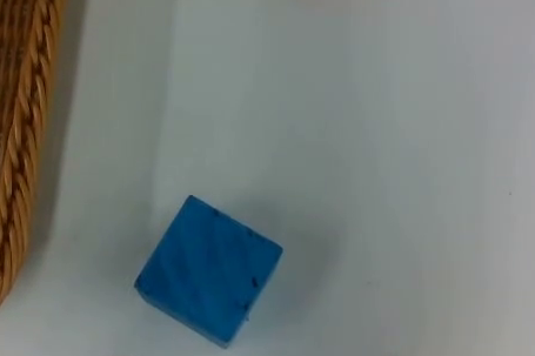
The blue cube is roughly 4.9 centimetres across.
